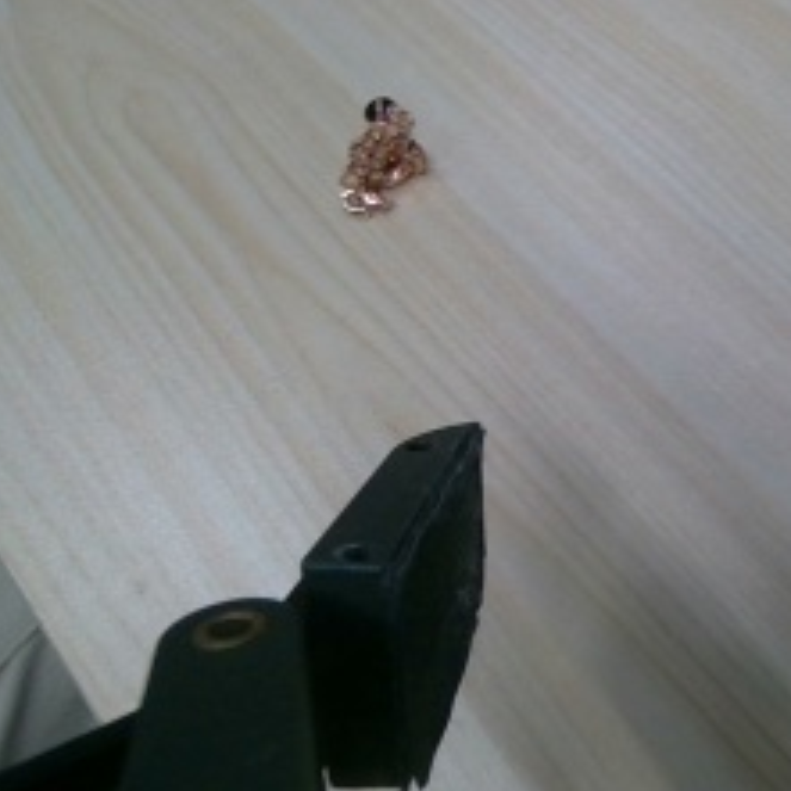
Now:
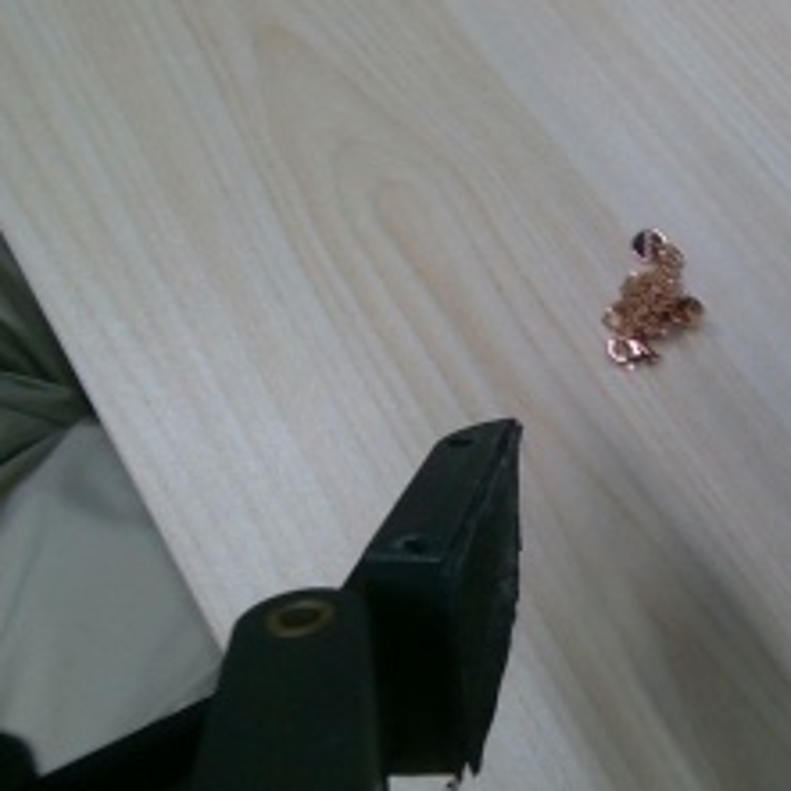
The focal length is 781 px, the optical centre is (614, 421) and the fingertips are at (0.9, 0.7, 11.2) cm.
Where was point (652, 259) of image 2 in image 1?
[383, 121]
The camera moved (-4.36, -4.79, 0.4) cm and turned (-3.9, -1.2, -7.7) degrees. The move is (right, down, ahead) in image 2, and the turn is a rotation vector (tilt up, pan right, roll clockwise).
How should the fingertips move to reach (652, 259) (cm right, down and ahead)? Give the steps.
Same point in image 1: (383, 121)
Lens distortion: small
Corrected for the turn = (383, 121) rotated by (3.9, 1.2, 7.7) degrees = (441, 32)
Parallax in y = 32 - 259 = -227 px
Pixels from centre = 32 - 421 = -389 px
Depth = (focal length * move down - pixels from centre * move ahead) / parallax = (781 * (-4.79) - (-389) * 0.4) / (-227) = (-3740.99 - (-155.6)) / (-227) = -3585.39 / (-227) = 15.8 cm
Right of the camera = (x - centre x) * depth / focal length = (652 - 614) * 15.8 / 781 = 0.8 cm
Down from the camera = (y - centre y) * depth / focal length = (259 - 421) * 15.8 / 781 = -3.3 cm
From the fingertips = (right, down, depth) - fingertips = (0.8, -3.3, 15.8) - (0.9, 0.7, 11.2) = (-0.1, -4.0, 4.6) cm
If I closed now, would that point be between the fingertips? no
